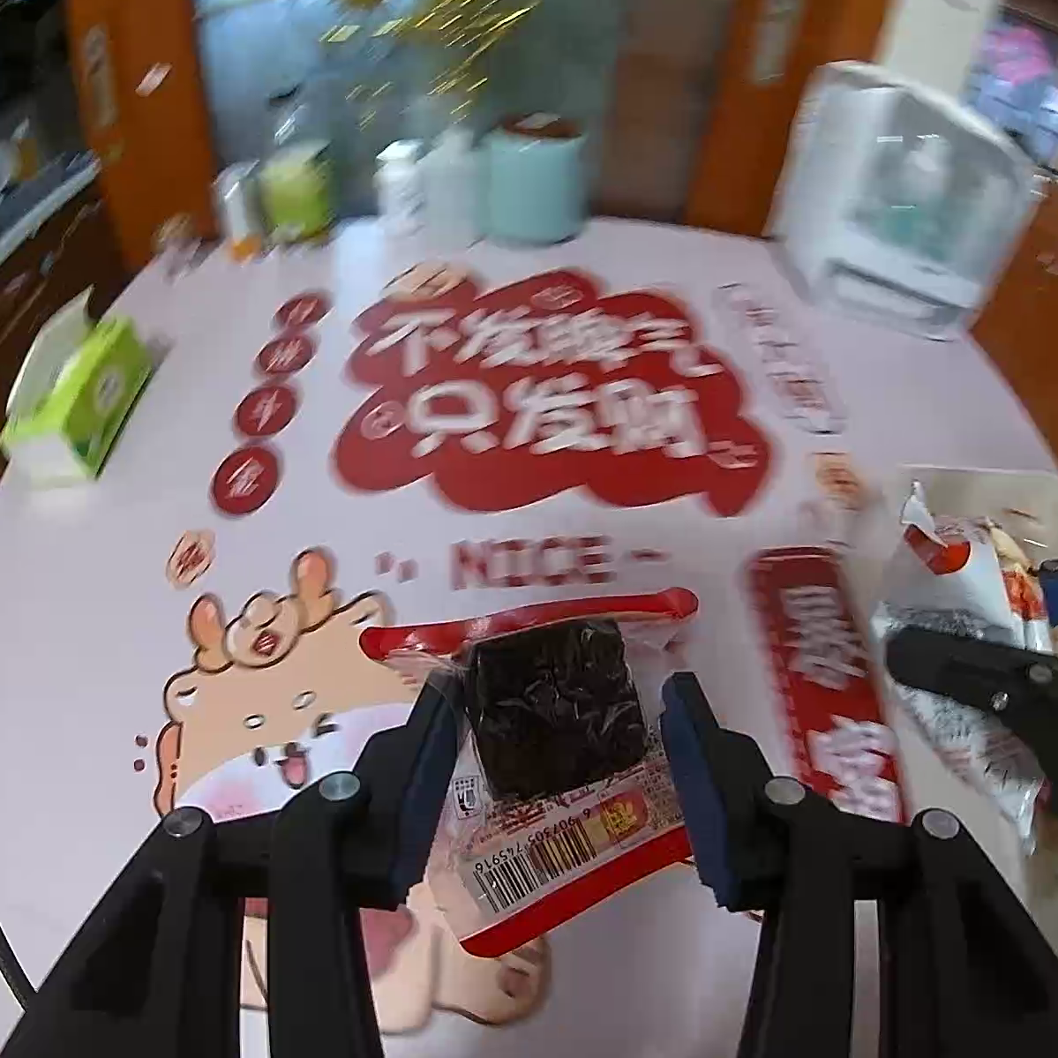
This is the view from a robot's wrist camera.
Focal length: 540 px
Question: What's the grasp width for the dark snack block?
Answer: About 1.4 in

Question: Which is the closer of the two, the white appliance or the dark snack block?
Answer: The dark snack block

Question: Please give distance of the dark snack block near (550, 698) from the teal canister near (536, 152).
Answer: About 20.1 in

